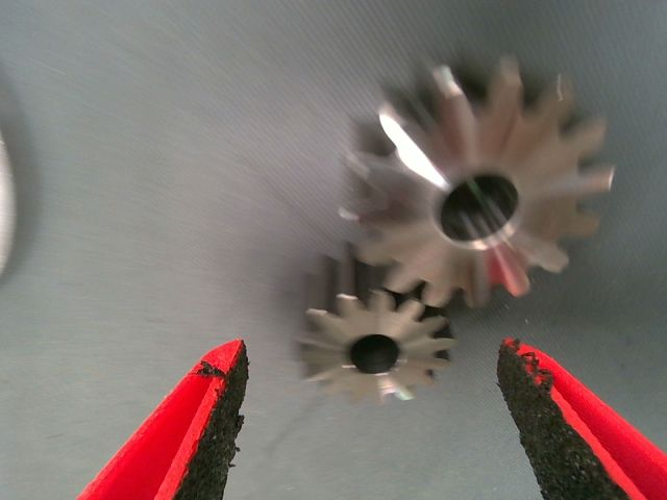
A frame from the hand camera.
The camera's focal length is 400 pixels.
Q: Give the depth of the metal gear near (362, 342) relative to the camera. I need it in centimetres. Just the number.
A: 10
